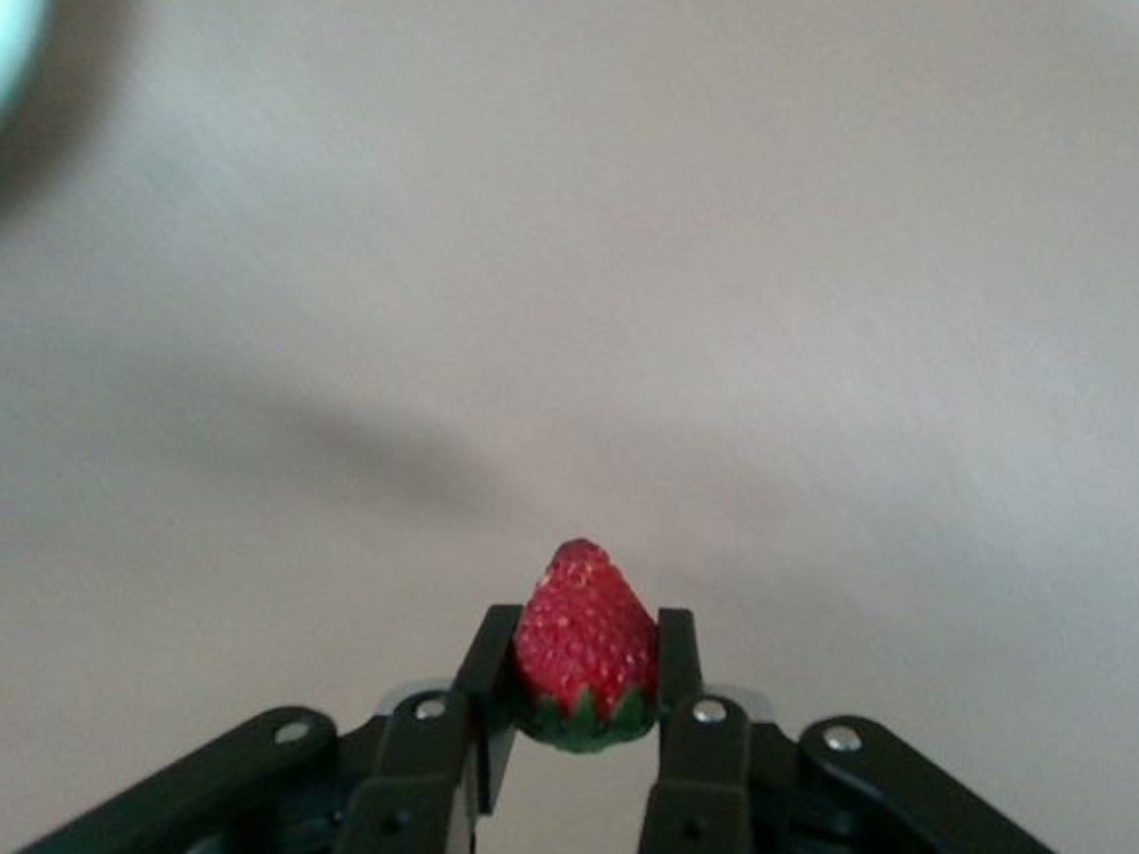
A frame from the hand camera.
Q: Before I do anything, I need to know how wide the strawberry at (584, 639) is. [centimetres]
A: 2.6
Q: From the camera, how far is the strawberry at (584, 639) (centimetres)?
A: 13.6
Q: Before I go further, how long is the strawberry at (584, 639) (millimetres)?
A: 39
